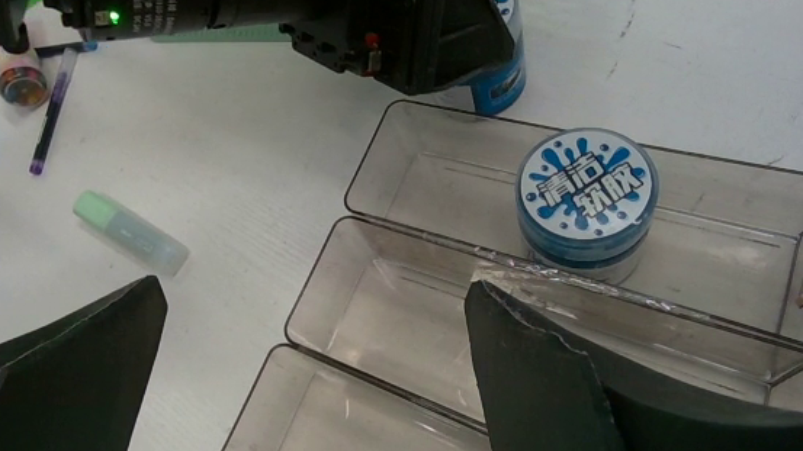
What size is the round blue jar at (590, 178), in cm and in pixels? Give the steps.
Real size ≈ 7.1 cm
Edge pixels: (565, 268), (605, 129)
Size in the image = √((605 − 565)² + (268 − 129)²) = 145 px
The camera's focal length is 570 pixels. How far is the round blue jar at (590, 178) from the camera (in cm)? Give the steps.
Distance from the camera = focal length × real size ÷ size in the image = 570 × 7.1 ÷ 145 = 27.9 cm
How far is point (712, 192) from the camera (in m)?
0.317
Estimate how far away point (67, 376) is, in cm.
9.6
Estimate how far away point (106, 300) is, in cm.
12.2
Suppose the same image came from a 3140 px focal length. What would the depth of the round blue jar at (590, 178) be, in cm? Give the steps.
Distance from the camera = focal length × real size ÷ size in the image = 3140 × 7.1 ÷ 145 = 153.8 cm
